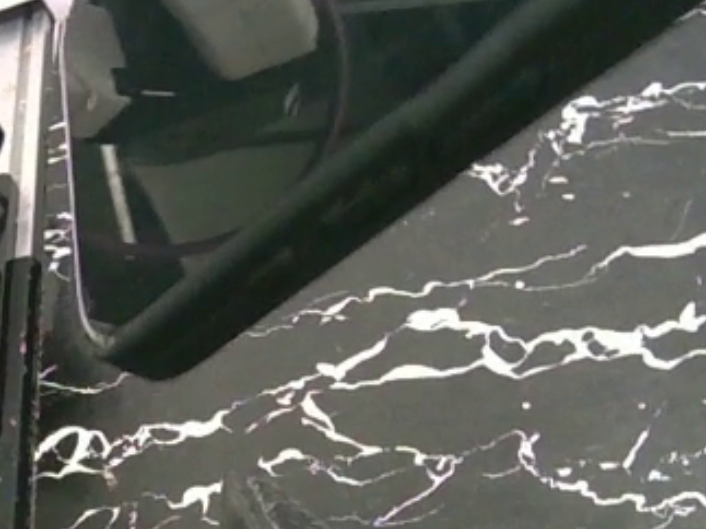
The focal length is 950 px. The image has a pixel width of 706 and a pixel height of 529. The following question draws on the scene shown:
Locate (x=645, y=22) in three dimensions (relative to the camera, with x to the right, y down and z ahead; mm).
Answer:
(23, -19, 87)

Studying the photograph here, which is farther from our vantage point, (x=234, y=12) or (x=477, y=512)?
(x=477, y=512)

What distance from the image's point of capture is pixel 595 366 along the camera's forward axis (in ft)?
1.28

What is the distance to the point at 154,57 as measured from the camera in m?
0.13

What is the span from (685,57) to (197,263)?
0.43 m

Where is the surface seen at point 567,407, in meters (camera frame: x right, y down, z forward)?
(0.077, 0.054, 0.378)

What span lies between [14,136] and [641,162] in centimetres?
36.0

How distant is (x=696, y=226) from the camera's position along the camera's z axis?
1.405 feet

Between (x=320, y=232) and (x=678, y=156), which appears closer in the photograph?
(x=320, y=232)

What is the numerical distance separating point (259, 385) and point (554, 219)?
0.15 metres

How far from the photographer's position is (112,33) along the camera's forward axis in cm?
14.1

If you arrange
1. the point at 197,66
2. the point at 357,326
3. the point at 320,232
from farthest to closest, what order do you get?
the point at 357,326 > the point at 197,66 > the point at 320,232

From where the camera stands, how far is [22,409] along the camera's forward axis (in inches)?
16.86

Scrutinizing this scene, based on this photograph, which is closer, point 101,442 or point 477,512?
point 477,512

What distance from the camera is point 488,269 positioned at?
0.43 metres

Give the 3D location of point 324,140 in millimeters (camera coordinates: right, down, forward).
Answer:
(-3, -12, 101)

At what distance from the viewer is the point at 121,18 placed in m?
0.14

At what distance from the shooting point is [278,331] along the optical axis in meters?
0.43

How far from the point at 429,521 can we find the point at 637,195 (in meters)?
0.18

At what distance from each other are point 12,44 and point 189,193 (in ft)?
2.00

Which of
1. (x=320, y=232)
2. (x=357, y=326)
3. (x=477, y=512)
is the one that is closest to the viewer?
(x=320, y=232)

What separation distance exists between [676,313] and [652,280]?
0.02 m

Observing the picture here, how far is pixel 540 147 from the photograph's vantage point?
477mm
